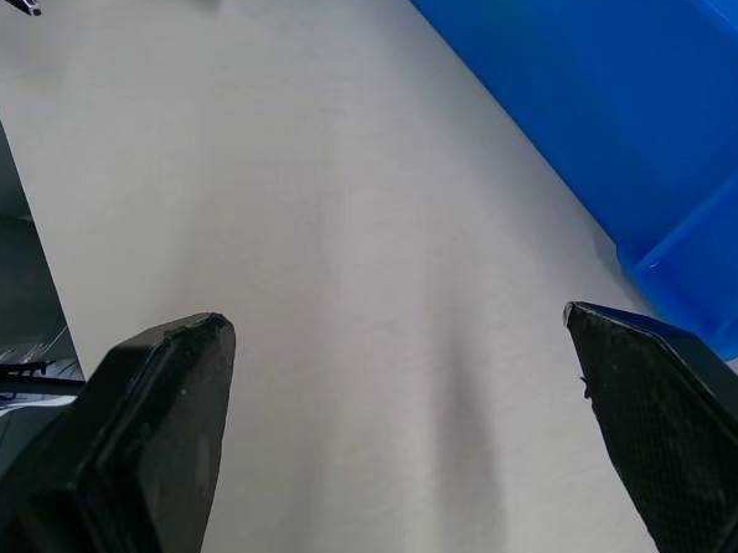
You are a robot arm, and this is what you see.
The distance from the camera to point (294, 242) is 7.1 in.
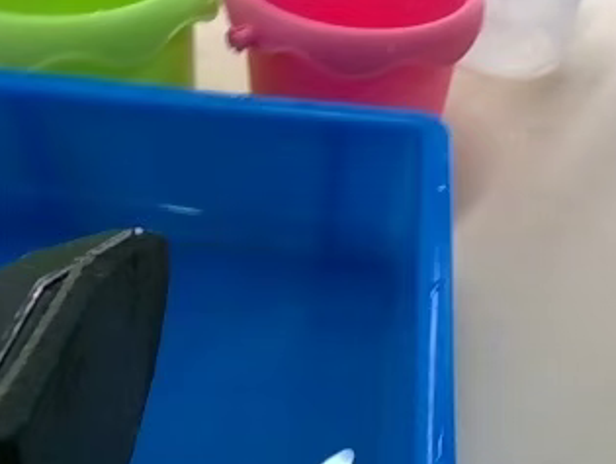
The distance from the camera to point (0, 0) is 14.1 in.
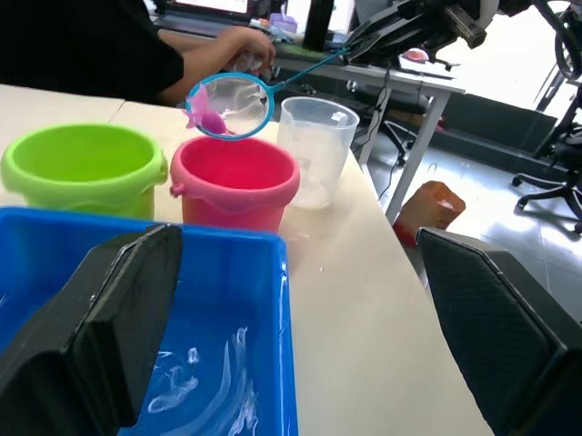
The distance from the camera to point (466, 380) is 3.1 in.
